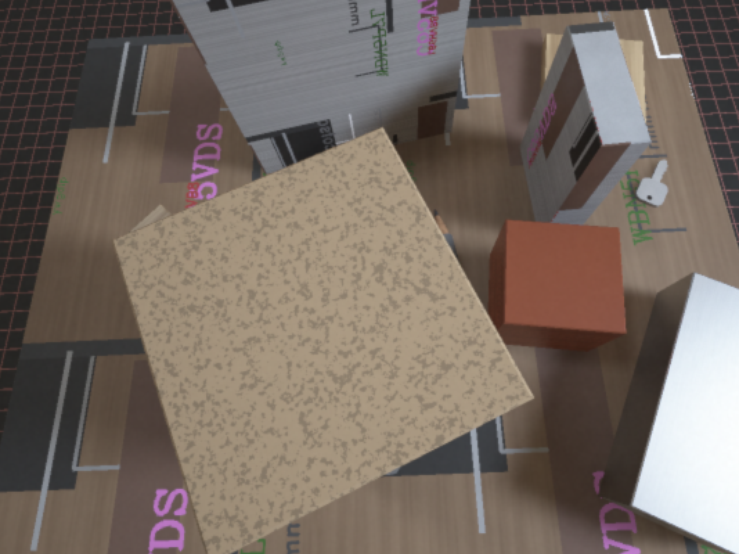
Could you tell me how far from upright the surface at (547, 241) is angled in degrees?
Roughly 90 degrees
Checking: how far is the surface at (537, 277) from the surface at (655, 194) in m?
Roughly 0.15 meters
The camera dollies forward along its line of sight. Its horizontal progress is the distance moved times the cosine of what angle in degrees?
Roughly 70 degrees
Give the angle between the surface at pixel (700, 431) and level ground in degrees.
Roughly 0 degrees
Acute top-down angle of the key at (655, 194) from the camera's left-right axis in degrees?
Roughly 60 degrees
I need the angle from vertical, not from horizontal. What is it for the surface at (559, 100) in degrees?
Roughly 0 degrees
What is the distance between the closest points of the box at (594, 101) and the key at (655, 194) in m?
Roughly 0.05 meters
